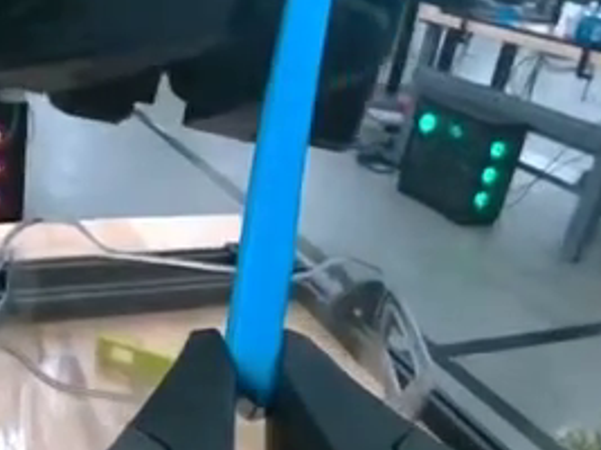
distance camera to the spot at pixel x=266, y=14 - 0.14 m
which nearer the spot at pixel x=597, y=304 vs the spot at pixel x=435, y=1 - the spot at pixel x=597, y=304
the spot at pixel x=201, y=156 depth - 3.62 m
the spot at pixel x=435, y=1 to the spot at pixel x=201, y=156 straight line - 1.34 m
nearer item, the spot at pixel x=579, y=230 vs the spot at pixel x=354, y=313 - the spot at pixel x=354, y=313
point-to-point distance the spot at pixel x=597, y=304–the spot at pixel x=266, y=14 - 2.99 m
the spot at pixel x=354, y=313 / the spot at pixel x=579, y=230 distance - 2.84 m
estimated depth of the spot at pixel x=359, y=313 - 0.63 m
